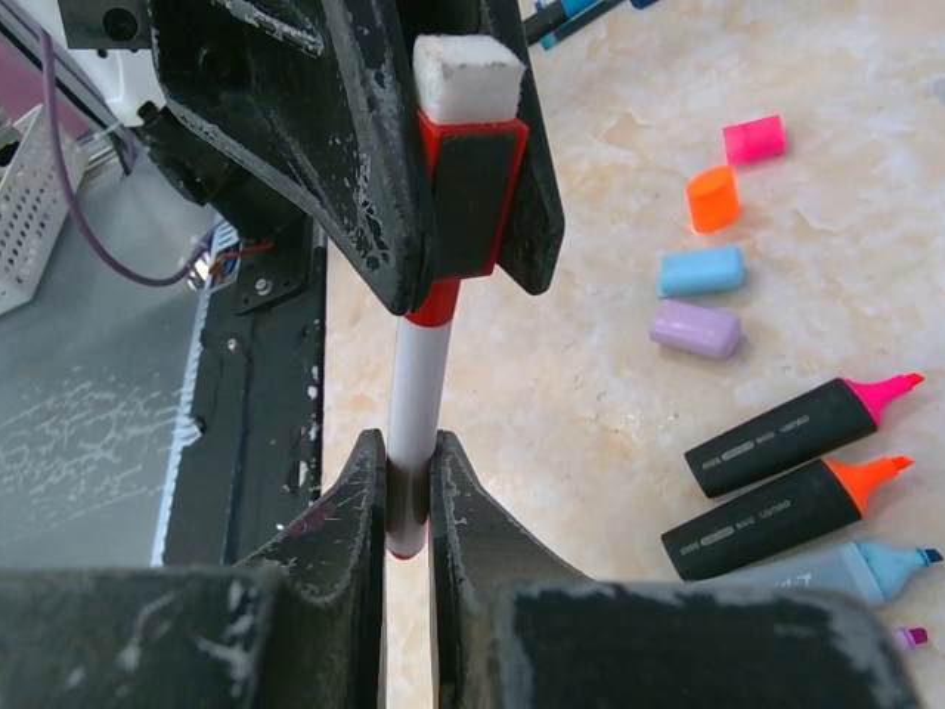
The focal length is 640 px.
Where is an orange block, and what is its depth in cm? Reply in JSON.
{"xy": [710, 188], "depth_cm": 34.0}
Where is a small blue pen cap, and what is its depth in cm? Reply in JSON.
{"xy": [699, 272], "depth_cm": 33.1}
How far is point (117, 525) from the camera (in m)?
0.453
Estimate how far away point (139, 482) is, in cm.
46.7
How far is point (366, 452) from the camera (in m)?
0.125
